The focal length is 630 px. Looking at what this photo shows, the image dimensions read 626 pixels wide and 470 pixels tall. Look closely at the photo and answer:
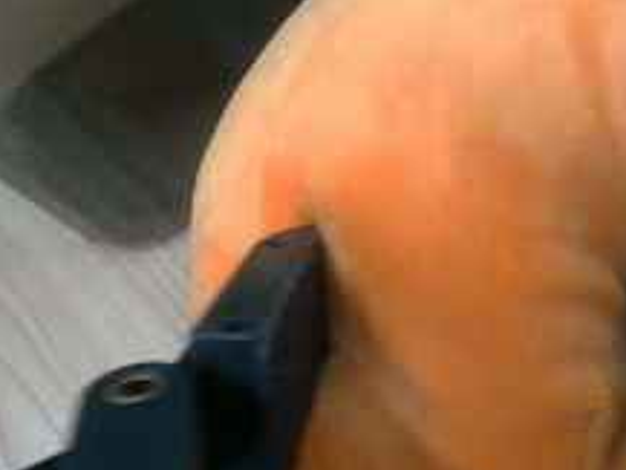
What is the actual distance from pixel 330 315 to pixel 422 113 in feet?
0.107

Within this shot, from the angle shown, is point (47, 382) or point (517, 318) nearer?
point (517, 318)

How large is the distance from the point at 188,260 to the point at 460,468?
136 millimetres

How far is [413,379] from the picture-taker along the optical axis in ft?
0.290

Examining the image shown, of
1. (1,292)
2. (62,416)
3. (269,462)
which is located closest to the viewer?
(269,462)

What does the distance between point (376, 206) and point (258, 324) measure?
1.14 inches

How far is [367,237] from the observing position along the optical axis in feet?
0.298

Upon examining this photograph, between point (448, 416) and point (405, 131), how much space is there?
41 millimetres

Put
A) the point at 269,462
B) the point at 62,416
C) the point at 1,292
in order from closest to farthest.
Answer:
the point at 269,462
the point at 62,416
the point at 1,292

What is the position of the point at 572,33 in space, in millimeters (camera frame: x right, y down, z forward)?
(38, -30, 87)

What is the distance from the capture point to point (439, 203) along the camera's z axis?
8.7cm

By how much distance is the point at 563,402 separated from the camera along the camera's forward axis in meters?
0.082

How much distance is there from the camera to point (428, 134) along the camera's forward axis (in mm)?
89

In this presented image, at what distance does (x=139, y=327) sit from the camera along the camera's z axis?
0.653 ft

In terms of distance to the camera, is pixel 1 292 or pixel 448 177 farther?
pixel 1 292

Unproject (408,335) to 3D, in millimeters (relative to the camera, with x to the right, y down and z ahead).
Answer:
(14, 14, 89)

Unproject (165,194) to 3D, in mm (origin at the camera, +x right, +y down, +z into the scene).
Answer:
(-47, -13, 216)

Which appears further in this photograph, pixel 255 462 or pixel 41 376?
pixel 41 376

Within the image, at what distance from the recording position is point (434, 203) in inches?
3.44

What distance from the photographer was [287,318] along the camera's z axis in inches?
2.96

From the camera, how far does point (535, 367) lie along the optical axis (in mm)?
83

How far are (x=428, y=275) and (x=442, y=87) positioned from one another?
27 mm

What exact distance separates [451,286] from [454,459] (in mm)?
25
